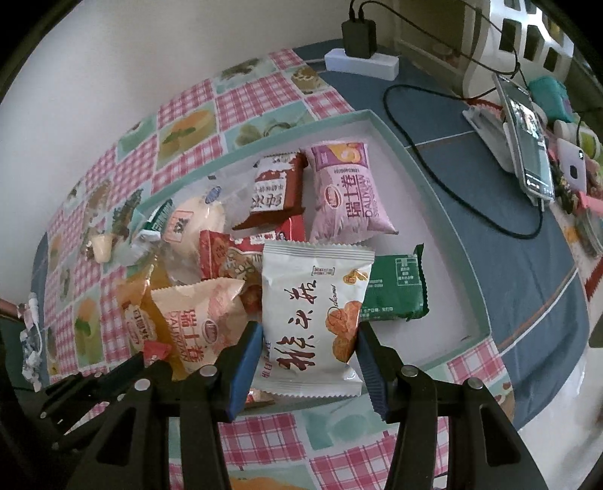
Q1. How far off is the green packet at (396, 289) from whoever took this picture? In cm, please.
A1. 14.2 centimetres.

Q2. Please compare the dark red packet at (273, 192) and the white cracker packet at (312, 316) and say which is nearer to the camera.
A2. The white cracker packet.

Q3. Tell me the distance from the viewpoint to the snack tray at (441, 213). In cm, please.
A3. 15.7 centimetres.

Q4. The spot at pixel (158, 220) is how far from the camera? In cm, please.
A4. 18.7 centimetres.

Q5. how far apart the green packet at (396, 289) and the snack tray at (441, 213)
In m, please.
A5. 0.076 metres.

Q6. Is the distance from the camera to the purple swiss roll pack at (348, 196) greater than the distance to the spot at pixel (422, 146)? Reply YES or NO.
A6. NO.

